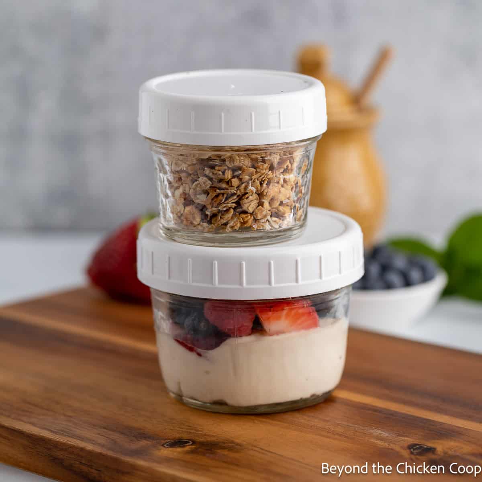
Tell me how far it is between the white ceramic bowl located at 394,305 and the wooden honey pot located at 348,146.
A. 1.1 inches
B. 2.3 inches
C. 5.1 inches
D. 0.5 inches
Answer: C.
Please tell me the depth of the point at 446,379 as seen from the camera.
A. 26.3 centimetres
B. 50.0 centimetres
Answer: B.
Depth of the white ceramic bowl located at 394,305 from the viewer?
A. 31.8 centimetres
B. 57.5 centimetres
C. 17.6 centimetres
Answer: B.
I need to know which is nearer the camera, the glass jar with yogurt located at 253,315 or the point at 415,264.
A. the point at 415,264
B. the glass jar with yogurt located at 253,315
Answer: B.
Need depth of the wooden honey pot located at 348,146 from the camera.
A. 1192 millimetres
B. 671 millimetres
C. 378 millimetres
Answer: B.
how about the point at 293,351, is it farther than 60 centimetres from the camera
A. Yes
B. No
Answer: B.
